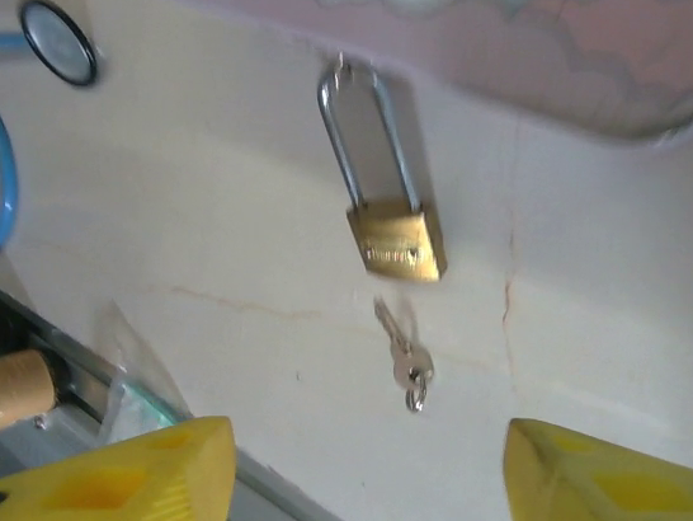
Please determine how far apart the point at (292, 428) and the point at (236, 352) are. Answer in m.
Close to 0.045 m.
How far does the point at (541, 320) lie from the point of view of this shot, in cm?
It's 15.7 cm away.
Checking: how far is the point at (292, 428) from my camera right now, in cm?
Its depth is about 22.5 cm.
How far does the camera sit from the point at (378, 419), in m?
It's about 0.198 m away.
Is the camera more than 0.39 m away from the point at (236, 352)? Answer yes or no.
no
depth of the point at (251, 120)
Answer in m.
0.215 m, roughly.
